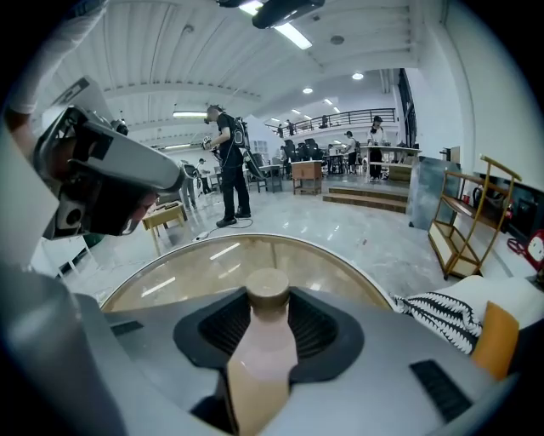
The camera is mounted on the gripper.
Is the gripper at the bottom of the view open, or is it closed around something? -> Closed around an object
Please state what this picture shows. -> The picture shows a fisheye view from a gripper holding a pale object with a tan top near a round table, with people in a large white room beyond.
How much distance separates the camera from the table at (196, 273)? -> 35 cm
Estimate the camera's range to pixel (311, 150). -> 314 cm
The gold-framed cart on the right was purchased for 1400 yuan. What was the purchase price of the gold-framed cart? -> 1400 yuan
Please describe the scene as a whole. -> The scene is a spacious, bright indoor room with a white ceiling, a glossy floor and a raised area with steps towards the back. A person in dark clothing stands in the middle distance, while other people are near tables farther away. In the foreground, a gripper holds a pale object near a round table, and a gold-framed cart stands to the right.
